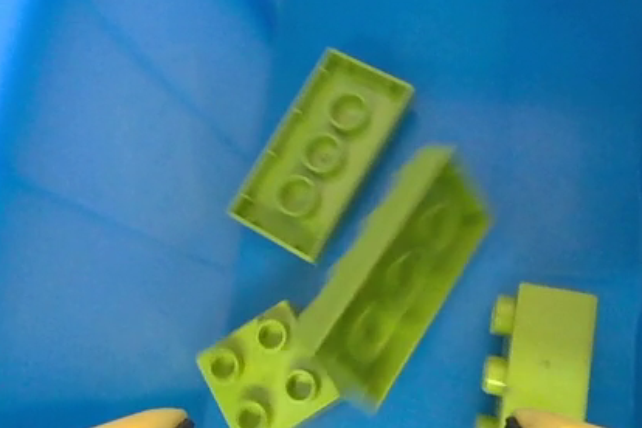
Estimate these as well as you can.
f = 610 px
Roughly how long would you say the narrow green brick located at (296, 194) is?
6.3 centimeters
width of the narrow green brick located at (296, 194)?
3.2 centimeters
Estimate depth: the blue bin.
19.9 centimeters
please estimate depth for the olive-green lego located at (545, 376)
14.7 centimeters
How far does the narrow green brick located at (296, 194) lie from the point of view of this shot?
19.0 centimeters
